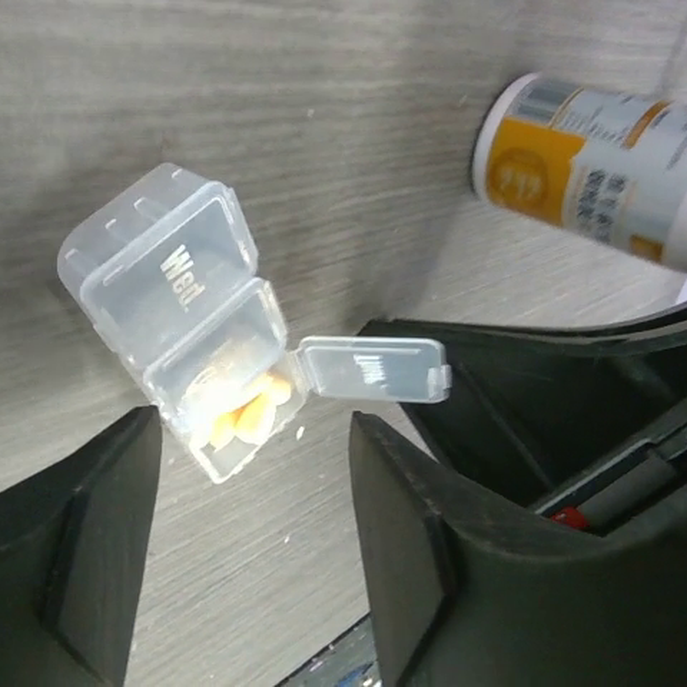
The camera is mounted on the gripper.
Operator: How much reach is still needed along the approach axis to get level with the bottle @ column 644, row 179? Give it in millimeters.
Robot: 75 mm
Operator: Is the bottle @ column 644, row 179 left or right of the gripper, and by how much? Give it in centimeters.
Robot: right 11.9 cm
